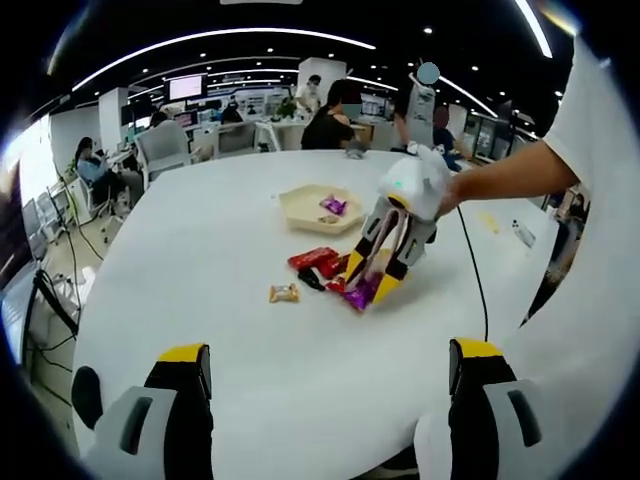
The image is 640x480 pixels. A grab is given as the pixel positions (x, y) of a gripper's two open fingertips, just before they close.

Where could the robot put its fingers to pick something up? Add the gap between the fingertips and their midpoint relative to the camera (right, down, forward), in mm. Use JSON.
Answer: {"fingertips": [[284, 309], [285, 279]], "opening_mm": 56, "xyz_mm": [-59, 70, 301]}

